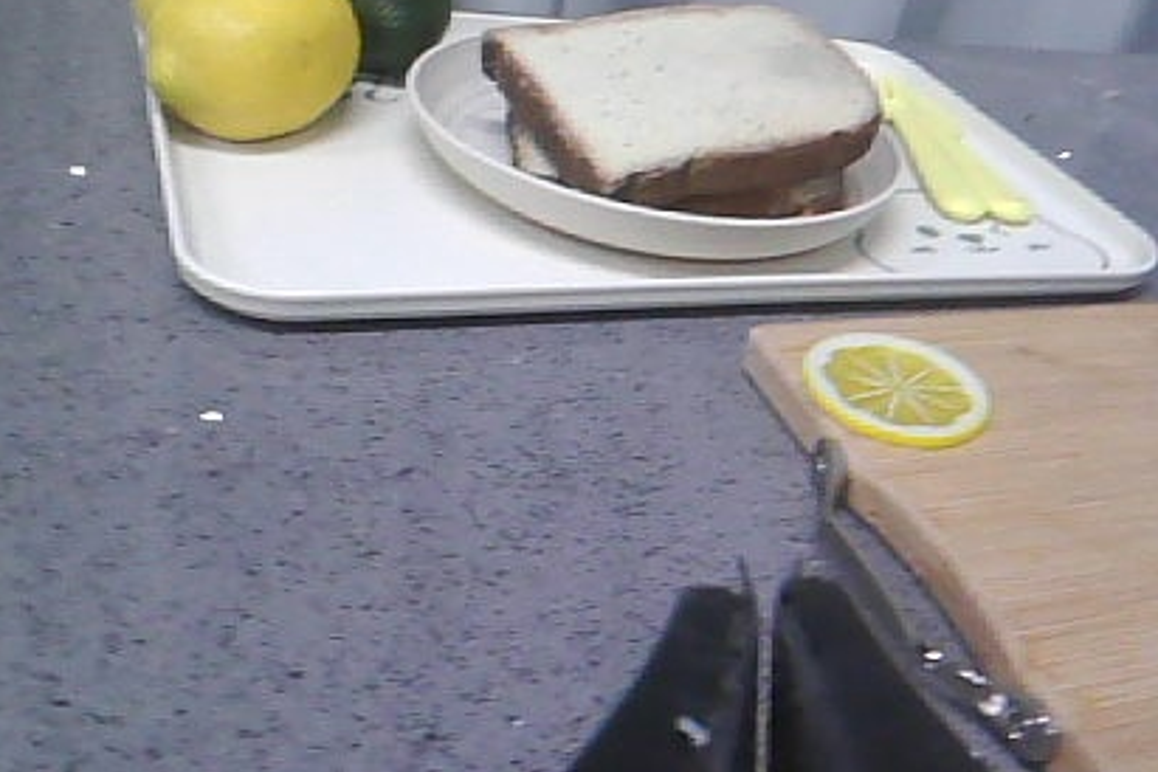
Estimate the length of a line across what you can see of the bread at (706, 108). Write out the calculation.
Real span ≈ 13.9 cm
Endpoints: (511, 108), (877, 108)
Span in pixels = 877 − 511 = 366 px
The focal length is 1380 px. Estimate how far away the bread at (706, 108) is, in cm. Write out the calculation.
Depth = focal length × real span / span in pixels = 1380 × 13.9 / 366 = 52.4 cm
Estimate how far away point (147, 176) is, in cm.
48.9
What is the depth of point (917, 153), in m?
0.629
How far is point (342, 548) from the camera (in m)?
0.343
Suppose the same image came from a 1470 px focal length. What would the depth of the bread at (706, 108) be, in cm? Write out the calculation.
Depth = focal length × real span / span in pixels = 1470 × 13.9 / 366 = 55.8 cm
